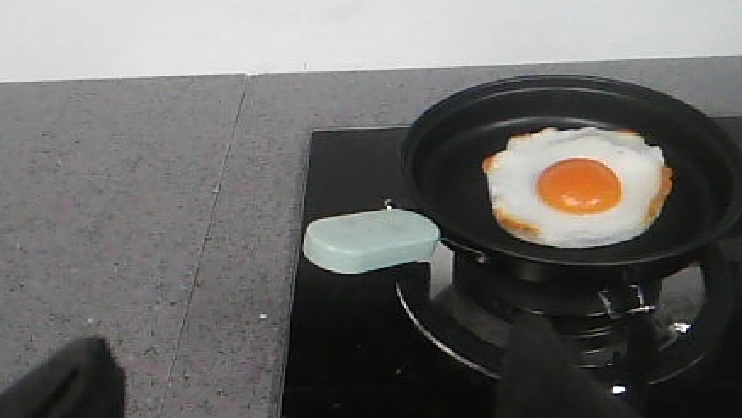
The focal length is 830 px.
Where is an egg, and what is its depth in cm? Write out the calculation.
Pixel: (567, 186)
Edges: (489, 187), (671, 187)
Size in pixels = 671 − 489 = 182 px
Actual size ≈ 8.8 cm
Depth = focal length × actual size ÷ size in pixels = 830 × 8.8 ÷ 182 = 40.1 cm
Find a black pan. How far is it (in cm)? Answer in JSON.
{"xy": [469, 126], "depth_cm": 46.7}
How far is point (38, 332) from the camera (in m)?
0.468
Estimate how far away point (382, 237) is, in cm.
33.3
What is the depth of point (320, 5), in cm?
66.7
